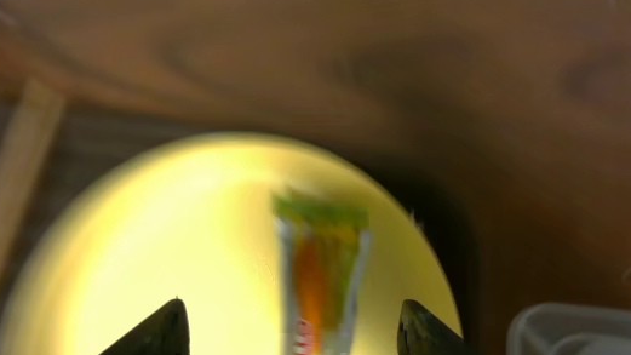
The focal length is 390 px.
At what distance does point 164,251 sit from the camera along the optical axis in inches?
7.21

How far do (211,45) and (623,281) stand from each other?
253 mm

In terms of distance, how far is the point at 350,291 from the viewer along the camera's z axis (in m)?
0.176

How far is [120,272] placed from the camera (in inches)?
6.90

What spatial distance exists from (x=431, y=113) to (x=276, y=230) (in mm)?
111

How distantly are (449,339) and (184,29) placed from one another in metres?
0.229

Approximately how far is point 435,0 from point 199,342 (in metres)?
0.241

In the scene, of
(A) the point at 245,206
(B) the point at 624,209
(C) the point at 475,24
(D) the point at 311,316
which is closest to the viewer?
(D) the point at 311,316

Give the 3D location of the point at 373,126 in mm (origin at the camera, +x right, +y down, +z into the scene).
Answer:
(32, -28, 222)

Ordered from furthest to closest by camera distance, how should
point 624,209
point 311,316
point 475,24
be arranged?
point 475,24 > point 624,209 > point 311,316

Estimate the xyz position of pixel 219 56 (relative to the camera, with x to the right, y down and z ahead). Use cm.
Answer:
(-5.7, -7.2, 23.3)

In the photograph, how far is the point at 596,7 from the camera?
260mm

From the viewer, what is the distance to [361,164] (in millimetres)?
214

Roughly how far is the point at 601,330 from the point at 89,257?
0.774 ft

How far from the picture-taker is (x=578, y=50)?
0.249 metres

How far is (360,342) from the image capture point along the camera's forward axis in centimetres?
17.4

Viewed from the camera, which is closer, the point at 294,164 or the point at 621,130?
the point at 294,164

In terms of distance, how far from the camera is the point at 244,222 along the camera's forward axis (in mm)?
191

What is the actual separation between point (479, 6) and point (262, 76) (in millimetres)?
144

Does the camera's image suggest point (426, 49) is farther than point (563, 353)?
Yes

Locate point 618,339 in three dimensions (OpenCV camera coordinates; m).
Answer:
(0.136, 0.073, 0.183)

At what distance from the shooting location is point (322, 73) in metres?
0.233

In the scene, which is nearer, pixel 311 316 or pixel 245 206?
pixel 311 316
